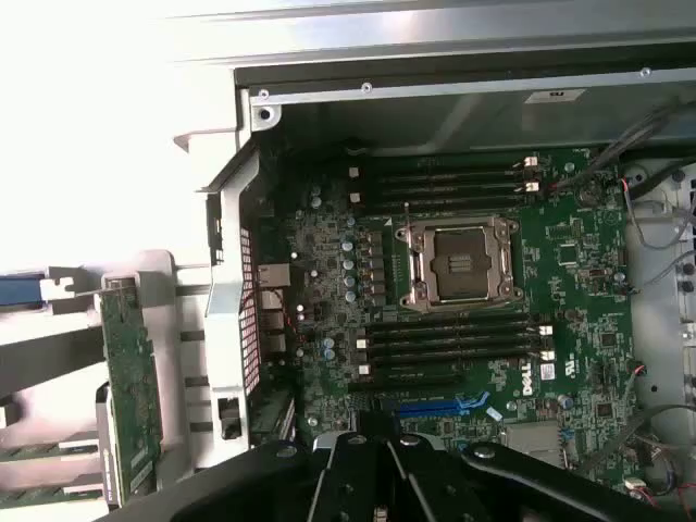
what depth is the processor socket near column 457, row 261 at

~35.3 cm.

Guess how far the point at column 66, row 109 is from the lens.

~37.2 cm.

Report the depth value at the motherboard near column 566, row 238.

~35.7 cm.

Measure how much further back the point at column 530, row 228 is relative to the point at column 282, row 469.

~26.7 cm.

